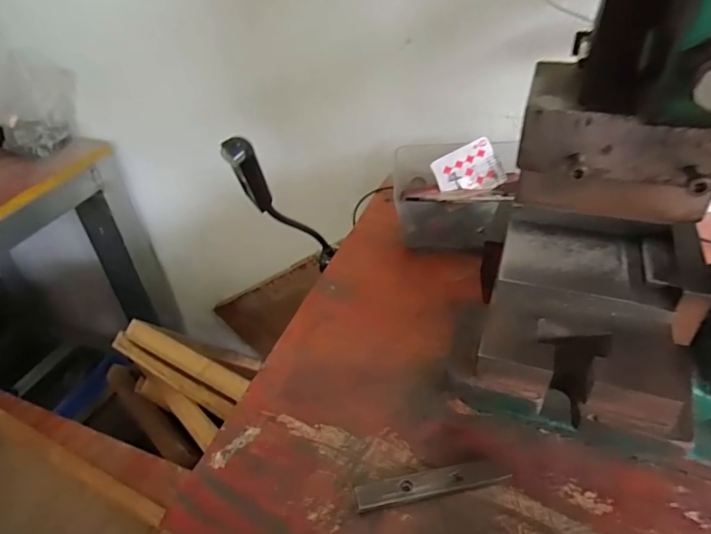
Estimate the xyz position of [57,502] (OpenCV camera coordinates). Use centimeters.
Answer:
(-34.4, 27.2, 55.4)

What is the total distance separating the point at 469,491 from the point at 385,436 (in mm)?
68

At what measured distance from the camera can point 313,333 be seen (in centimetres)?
44.9

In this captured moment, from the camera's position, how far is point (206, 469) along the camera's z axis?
344 mm

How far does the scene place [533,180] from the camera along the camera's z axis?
11.85 inches

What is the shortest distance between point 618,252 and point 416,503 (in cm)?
21.0

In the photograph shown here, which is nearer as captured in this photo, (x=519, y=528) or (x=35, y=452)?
(x=519, y=528)

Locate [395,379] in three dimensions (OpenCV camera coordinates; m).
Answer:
(0.032, 0.092, 0.401)

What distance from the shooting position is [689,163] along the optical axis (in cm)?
24.4

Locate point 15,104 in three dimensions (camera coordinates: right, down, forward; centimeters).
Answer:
(-55.7, -26.6, 78.8)

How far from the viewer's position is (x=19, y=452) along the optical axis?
576 millimetres

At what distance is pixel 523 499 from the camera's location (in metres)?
0.32

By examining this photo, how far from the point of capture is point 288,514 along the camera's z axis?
0.32m

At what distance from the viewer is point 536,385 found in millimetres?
281

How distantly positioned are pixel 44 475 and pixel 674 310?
66.0cm

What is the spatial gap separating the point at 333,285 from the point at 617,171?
29.5 centimetres

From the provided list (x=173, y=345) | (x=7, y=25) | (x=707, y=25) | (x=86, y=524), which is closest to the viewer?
(x=707, y=25)

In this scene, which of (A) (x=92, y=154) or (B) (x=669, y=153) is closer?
(B) (x=669, y=153)

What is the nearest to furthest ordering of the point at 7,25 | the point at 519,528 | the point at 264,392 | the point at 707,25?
the point at 707,25 < the point at 519,528 < the point at 264,392 < the point at 7,25

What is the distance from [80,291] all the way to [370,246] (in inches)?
37.12

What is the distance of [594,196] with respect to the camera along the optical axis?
296 mm

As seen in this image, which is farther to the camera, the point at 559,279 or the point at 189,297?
the point at 189,297

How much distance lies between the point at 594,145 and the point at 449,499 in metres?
0.23
